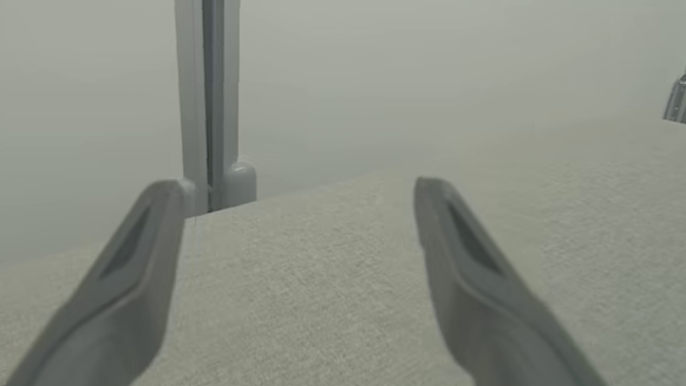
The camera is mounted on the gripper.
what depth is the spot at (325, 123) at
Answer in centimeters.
It's about 71.8 cm away.
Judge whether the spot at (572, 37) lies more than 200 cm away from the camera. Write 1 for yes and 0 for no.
0
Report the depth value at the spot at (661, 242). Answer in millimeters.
Looks like 345 mm.
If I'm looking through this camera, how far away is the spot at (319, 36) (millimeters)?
655 mm or so.
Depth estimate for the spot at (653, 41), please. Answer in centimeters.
Estimated at 103.9 cm.
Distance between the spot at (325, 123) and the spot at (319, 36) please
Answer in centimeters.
~11.3 cm
